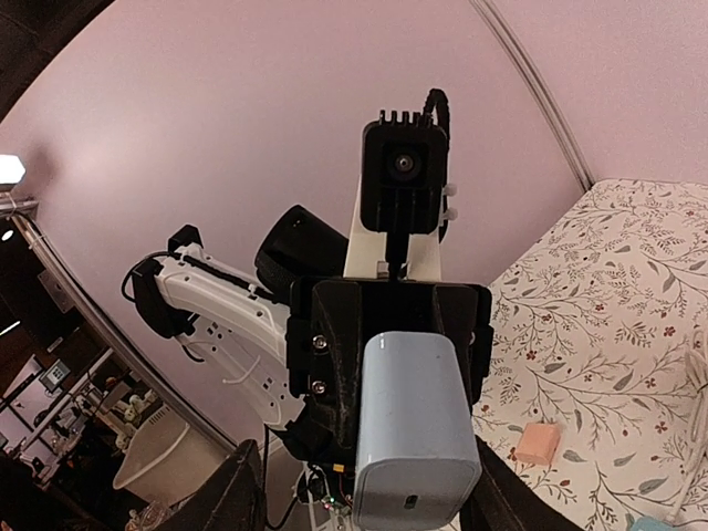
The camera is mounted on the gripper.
the spot at pixel column 601, row 383 distance from viewpoint (mm) ... 380
camera depth of the spot at pixel column 272, row 334 (mm) ... 322
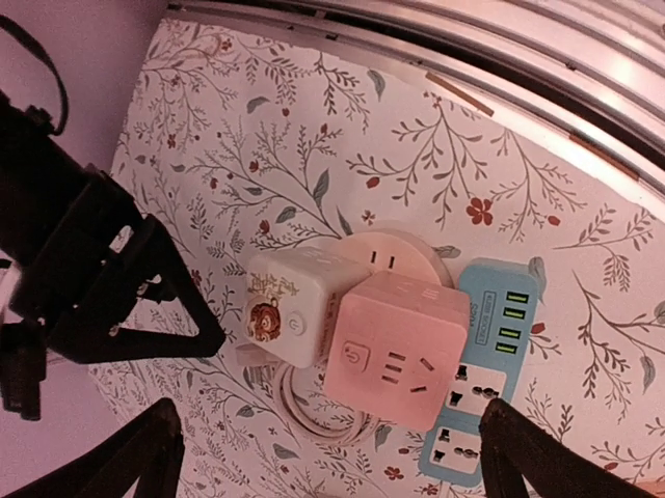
the spot at pixel column 201, row 125 distance from viewpoint (mm) ... 347
camera depth of the spot at pixel column 339, row 64 (mm) ... 259
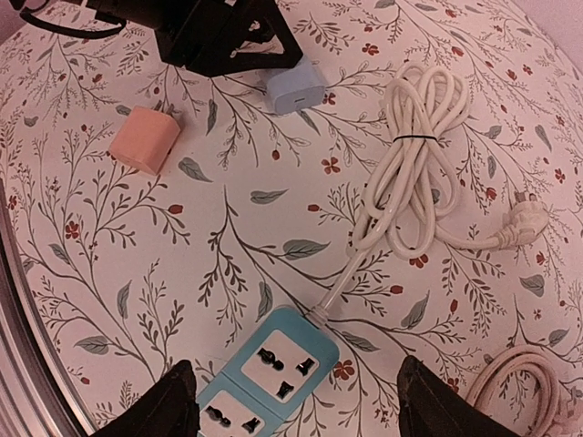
the spot at pixel column 448, row 265 distance from viewpoint (mm) ... 212
camera depth of the spot at pixel column 60, row 309 (mm) ... 192
